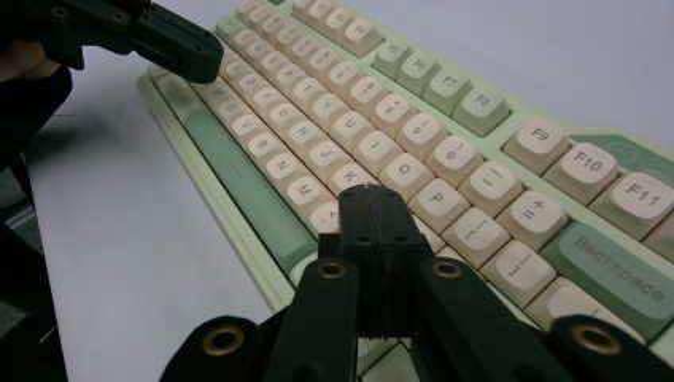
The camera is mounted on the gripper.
**Let me know the depth of the spot at pixel column 81, row 101. (Unit: m) Number only.**
0.277

**Where along the depth axis is the spot at pixel column 407, row 327, counting from the camera, in m? Number only.**
0.078

**Say how far the spot at pixel column 360, row 121 is from the spot at pixel column 660, row 247. (Unit: m) Number only.**
0.119

**whats closer to the camera the spot at pixel column 396, row 78 or the spot at pixel column 660, row 247**
spot at pixel column 660, row 247

**what is distance of the spot at pixel column 178, row 245 to the camera
(Unit: m) Number only.**
0.183

**Where along the depth axis is the spot at pixel column 27, row 78, counting from the camera, in m? Number only.**
0.204

**How much distance lies between the spot at pixel column 407, row 327 and the spot at pixel column 396, row 78, point to point, in m? Number only.**
0.133

**Please report the distance between the lens and the spot at pixel column 360, row 121. (Unit: m) Number only.**
0.162

